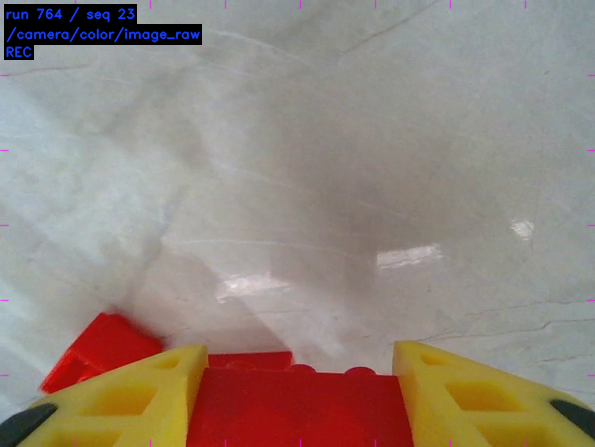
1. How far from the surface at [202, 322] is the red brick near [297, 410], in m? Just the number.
0.073
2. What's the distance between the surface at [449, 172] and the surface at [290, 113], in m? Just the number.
0.046
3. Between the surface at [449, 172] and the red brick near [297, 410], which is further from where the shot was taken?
surface at [449, 172]
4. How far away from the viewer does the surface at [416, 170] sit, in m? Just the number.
0.100
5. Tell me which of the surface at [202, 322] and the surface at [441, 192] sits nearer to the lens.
surface at [441, 192]
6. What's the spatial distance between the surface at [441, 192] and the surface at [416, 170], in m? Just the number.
0.010
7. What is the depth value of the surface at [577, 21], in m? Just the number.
0.079
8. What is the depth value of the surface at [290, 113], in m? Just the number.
0.098
